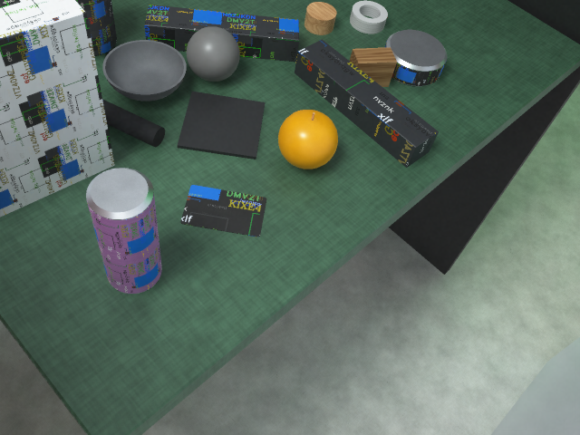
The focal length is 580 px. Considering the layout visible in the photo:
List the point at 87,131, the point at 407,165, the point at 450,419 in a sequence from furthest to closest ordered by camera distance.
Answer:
the point at 450,419
the point at 407,165
the point at 87,131

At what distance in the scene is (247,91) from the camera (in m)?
0.744

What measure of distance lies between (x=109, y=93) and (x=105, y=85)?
0.015 m

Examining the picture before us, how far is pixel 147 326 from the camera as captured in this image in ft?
1.785

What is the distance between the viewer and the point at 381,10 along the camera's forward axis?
0.851 meters

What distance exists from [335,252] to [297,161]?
0.112m

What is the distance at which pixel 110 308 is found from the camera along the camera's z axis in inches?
21.64

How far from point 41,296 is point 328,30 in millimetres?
530

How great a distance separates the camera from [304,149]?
0.636 m

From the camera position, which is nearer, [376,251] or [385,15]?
[385,15]

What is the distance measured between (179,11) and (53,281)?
40.0cm

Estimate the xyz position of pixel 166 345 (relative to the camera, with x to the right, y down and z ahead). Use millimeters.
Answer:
(-115, 119, 536)

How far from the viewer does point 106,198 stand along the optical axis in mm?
460

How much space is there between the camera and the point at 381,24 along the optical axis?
84.2 centimetres

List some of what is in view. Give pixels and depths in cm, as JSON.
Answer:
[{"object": "card", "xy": [224, 210], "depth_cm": 63.1}, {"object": "box", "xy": [365, 102], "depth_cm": 70.4}, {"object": "cylinder", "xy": [320, 18], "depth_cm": 81.1}]

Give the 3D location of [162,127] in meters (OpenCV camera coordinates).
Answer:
(-0.145, -0.103, 0.660)

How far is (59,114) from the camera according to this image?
1.790ft

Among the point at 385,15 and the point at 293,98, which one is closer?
the point at 293,98
